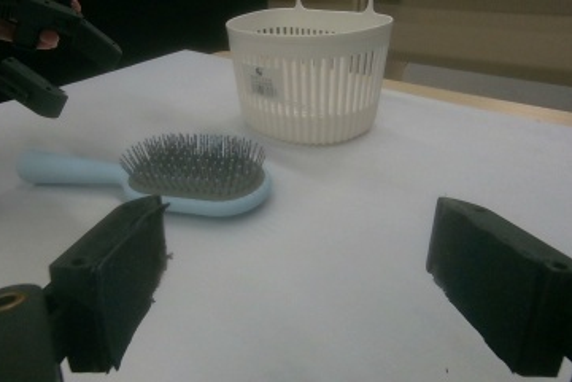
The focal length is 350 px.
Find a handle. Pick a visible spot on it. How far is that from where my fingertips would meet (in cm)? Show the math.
Where the fingertips would meet: pixel (291, 211), depth ≈ 11.2 cm
Handle: pixel (43, 167), depth ≈ 29.0 cm
Ahead = object depth − fingertip depth = 29.0 − 11.2 = 17.8 cm
Right of the fingertips ≈ -19.6 cm
Down from the fingertips ≈ -2.6 cm
Straight-line distance = √(ahead² + right² + down²) = √(17.8² + (-19.6)² + (-2.6)²) = 26.6 cm
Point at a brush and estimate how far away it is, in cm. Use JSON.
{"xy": [199, 169], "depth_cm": 25.3}
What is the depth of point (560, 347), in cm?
6.7
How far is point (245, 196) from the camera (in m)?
0.247
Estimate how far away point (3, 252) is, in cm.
23.7
